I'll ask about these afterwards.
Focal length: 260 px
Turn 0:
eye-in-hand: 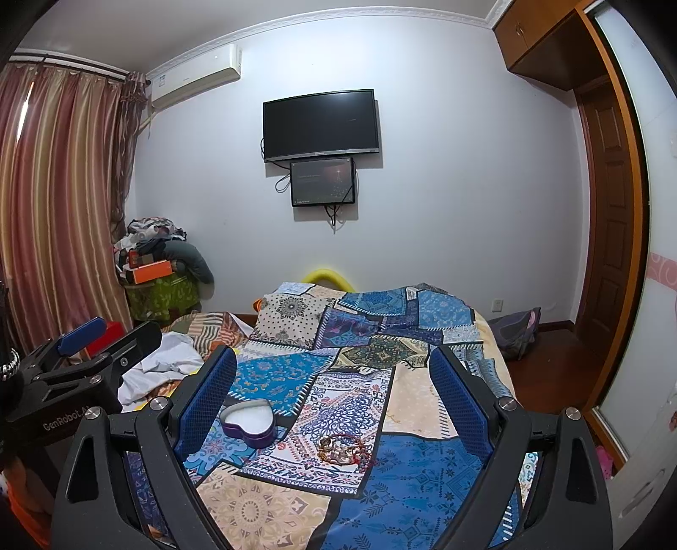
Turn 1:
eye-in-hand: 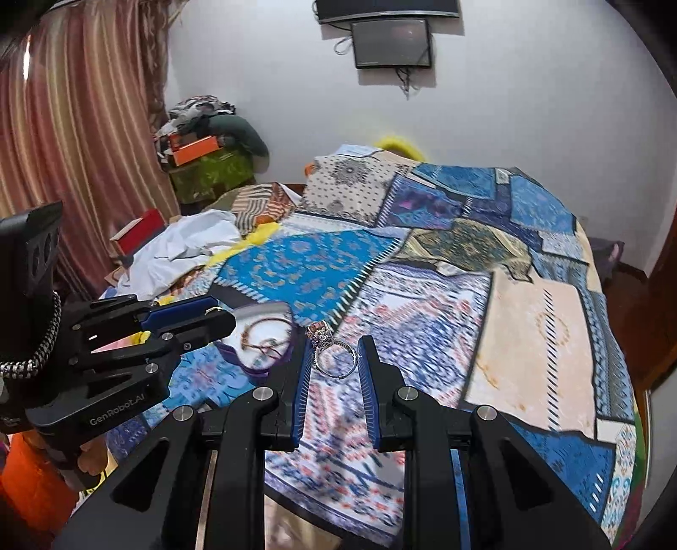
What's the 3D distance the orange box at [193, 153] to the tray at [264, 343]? 148 centimeters
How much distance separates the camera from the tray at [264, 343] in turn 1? 28 centimeters
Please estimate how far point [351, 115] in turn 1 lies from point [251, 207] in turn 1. 80 centimeters
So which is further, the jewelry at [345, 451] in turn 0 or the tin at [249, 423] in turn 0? the tin
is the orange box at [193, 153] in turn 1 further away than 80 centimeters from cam yes
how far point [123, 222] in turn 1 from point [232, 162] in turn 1 87 centimeters
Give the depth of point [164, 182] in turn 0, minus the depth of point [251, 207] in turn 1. 66 centimeters
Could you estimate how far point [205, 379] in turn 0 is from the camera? 9 centimeters
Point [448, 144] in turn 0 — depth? 139 centimeters
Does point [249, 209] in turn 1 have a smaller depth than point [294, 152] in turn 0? yes
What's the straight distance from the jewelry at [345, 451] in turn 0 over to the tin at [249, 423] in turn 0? 18 centimeters
